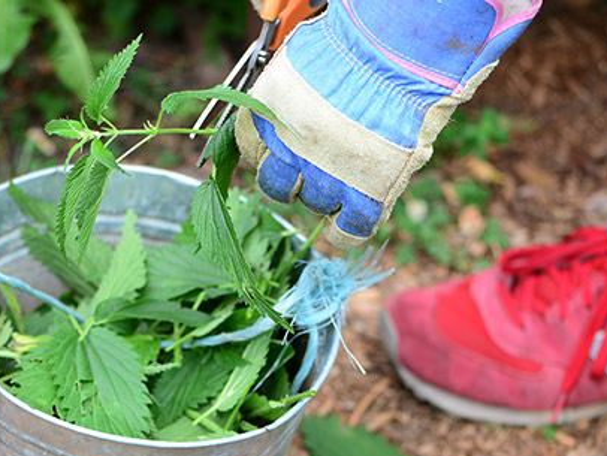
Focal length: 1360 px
Input: Estimate how far from the lens the bucket rim is. Give it in inches.
Output: About 34 in
Input: How far is the blue twine seen at [295, 302] from where the picture was taken? Give it in inches.
Output: About 37 in
Input: depth of the serrated leaf seen at [226, 247]
Give it in inches.
Output: About 34 in
Input: how far away is point [326, 269] from the camera in this shot
Give it in inches.
Output: About 37 in
Input: Which is more close to camera, point [275, 230] or point [553, 316]?
Output: Point [275, 230]
Input: Please estimate how far the blue twine seen at [295, 302] lies from the serrated leaf seen at [226, 247]. Give it in inches.
Output: About 4 in
Input: how far away is point [96, 398] from the camera in this shot
Give it in inches.
Output: About 37 in
